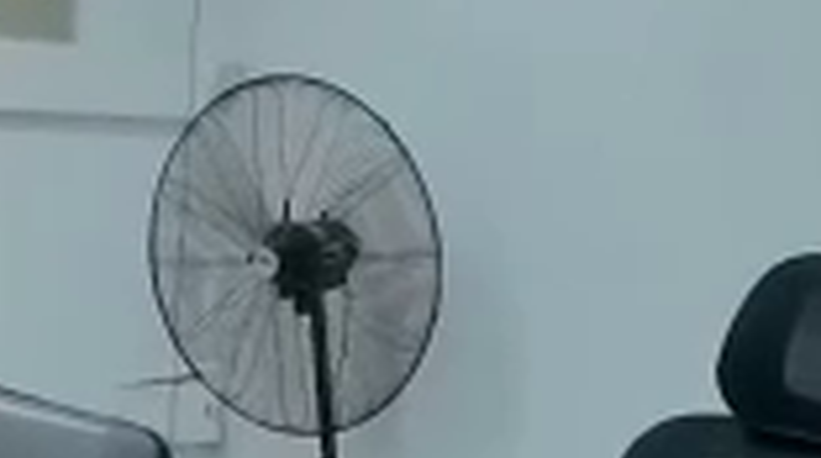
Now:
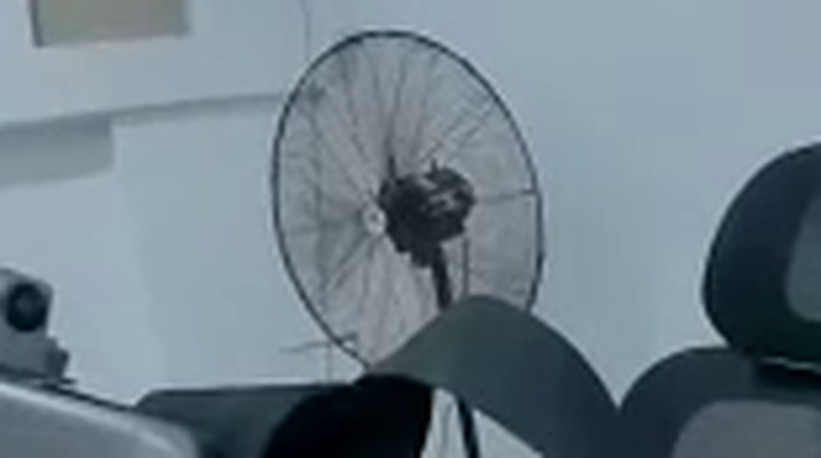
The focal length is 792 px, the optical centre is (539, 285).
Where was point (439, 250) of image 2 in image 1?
[321, 299]
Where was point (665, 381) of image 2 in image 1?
[664, 441]
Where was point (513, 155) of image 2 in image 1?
[417, 216]
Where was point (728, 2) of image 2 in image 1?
[634, 100]
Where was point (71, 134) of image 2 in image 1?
out of view
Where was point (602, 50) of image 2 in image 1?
[504, 125]
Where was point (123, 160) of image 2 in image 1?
out of view
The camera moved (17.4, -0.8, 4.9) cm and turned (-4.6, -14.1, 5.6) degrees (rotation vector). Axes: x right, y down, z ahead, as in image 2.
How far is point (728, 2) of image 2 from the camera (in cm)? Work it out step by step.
In image 1: (634, 100)
Lens distortion: too large to triangulate
Estimated depth ≈ 141.0 cm
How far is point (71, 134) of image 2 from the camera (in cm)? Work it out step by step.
In image 1: out of view, so can't triangulate
Estimated depth ≈ 203.8 cm
